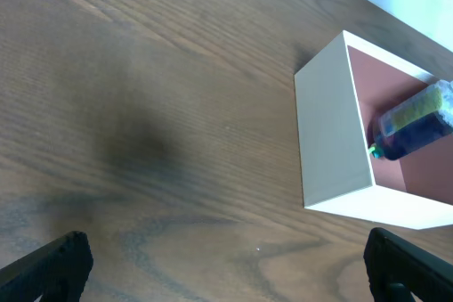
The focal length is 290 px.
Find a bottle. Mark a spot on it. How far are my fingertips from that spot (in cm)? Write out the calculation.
Where the fingertips would meet: pixel (218, 244), depth ≈ 9.5 cm
Bottle: pixel (433, 114), depth ≈ 35.0 cm
Ahead = object depth - fingertip depth = 35.0 - 9.5 = 25.5 cm
Right of the fingertips ≈ 26.1 cm
Down from the fingertips ≈ -6.7 cm
Total distance = √(ahead² + right² + down²) = √(25.5² + 26.1² + (-6.7)²) = 37.1 cm
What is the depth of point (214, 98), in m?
0.327
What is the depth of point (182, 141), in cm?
28.9
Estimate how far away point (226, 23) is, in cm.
38.8
